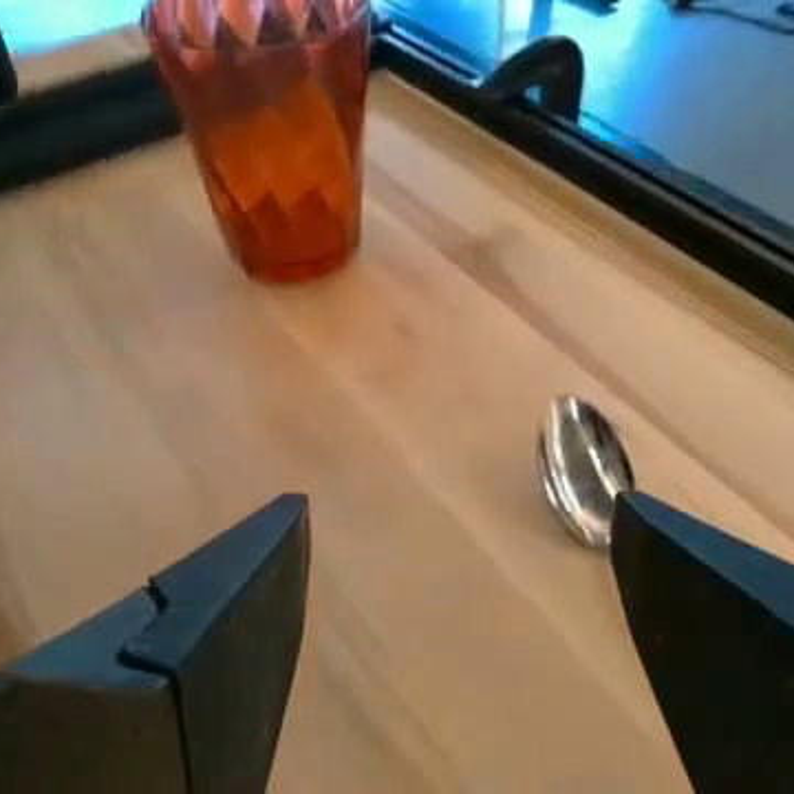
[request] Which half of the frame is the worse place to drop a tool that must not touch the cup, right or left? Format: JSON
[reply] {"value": "left"}
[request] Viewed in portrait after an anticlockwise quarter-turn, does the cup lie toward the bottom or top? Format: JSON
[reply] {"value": "bottom"}
